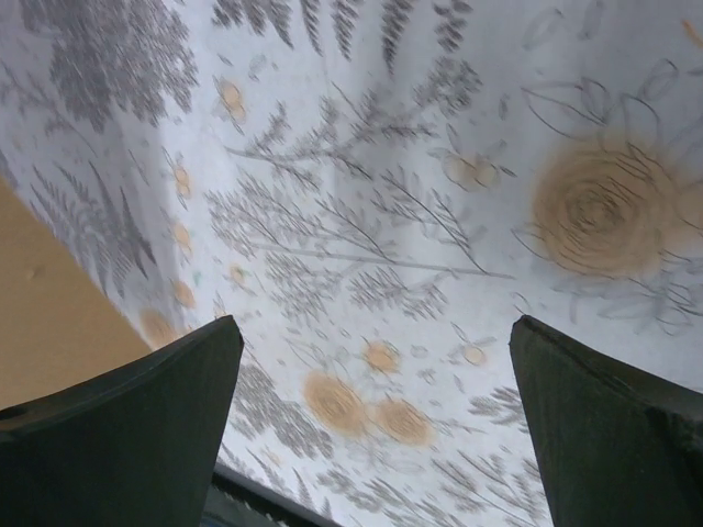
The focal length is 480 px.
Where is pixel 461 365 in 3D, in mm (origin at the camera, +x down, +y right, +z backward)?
(43, 47, -197)

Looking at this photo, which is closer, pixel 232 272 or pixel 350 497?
pixel 232 272

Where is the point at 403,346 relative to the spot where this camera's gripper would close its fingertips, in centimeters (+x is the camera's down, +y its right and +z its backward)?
(1.7, 1.6, -6.3)

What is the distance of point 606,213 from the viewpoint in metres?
0.14

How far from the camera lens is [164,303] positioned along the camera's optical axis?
311 mm

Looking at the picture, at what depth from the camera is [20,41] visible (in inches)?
10.82

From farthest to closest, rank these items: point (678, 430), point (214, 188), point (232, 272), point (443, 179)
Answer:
point (232, 272) > point (214, 188) > point (443, 179) > point (678, 430)

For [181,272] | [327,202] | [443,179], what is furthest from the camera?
[181,272]

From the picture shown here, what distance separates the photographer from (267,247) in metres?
0.23

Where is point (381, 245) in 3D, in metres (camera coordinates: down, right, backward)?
(-0.007, 0.013, -0.195)

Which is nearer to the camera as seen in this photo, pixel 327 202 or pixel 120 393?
pixel 120 393

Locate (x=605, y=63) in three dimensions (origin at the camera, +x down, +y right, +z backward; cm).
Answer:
(-5.5, 7.0, -12.6)

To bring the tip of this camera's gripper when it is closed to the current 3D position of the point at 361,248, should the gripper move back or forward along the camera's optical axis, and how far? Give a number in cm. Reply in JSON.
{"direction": "forward", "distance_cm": 5.2}

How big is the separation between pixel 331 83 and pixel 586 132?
9.1 centimetres

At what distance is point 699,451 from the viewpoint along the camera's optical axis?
59 mm

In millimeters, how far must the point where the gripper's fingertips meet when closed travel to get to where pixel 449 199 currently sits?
55

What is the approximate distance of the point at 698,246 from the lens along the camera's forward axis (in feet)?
0.43

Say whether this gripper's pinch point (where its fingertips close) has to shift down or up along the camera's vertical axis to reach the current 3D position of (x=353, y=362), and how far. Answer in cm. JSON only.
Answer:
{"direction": "down", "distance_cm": 2.9}

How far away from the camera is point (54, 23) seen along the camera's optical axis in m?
0.25

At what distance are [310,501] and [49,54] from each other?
31.0 centimetres

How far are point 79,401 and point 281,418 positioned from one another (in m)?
0.22

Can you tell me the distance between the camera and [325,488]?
30.0 centimetres

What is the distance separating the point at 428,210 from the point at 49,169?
270 mm

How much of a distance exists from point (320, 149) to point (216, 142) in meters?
0.06

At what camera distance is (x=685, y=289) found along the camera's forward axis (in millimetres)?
138

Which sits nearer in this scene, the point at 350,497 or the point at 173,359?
the point at 173,359

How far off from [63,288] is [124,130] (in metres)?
0.09
